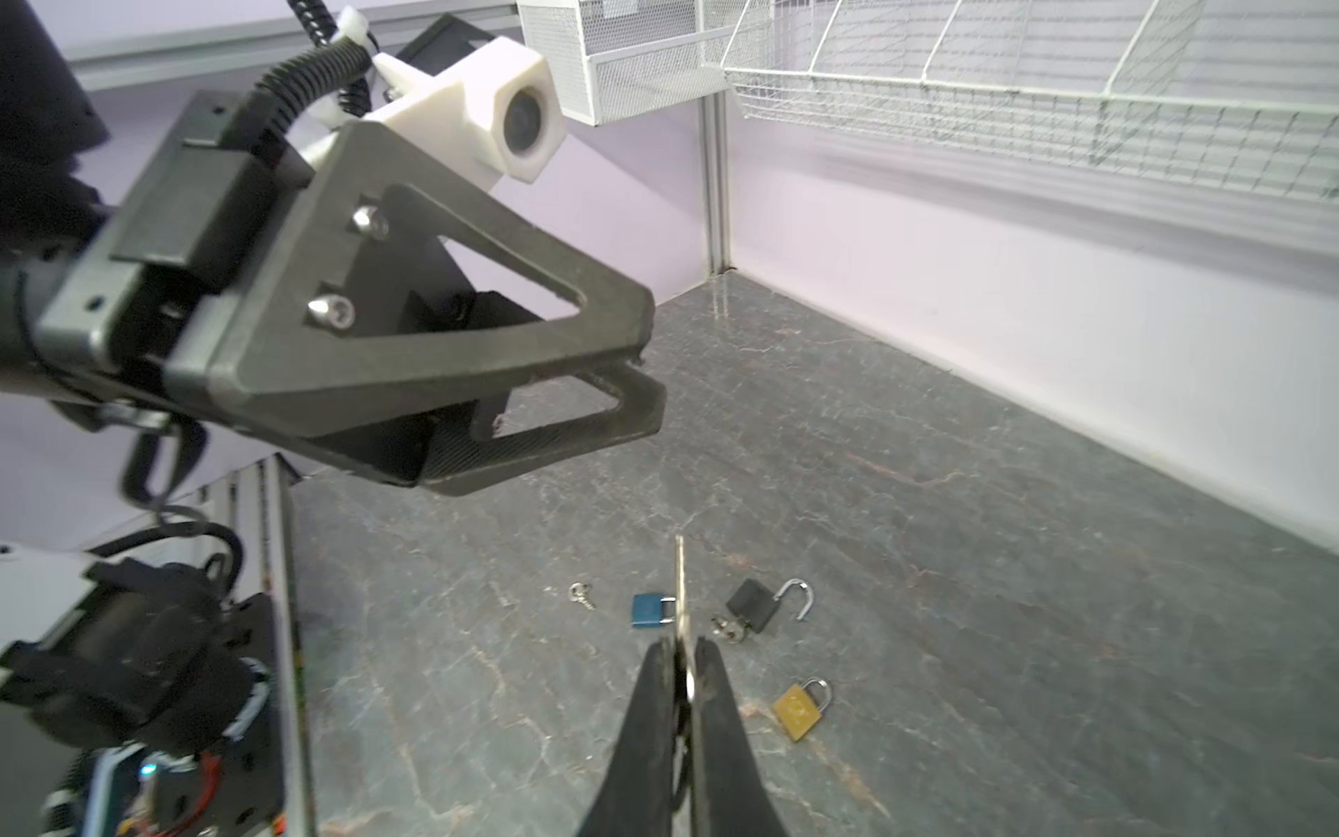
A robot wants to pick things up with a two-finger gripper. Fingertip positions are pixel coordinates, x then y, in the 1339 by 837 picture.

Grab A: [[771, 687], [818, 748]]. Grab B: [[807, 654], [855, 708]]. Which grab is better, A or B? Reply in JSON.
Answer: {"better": "A", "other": "misses"}

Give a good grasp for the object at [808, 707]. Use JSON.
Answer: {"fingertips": [[770, 739], [820, 691]]}

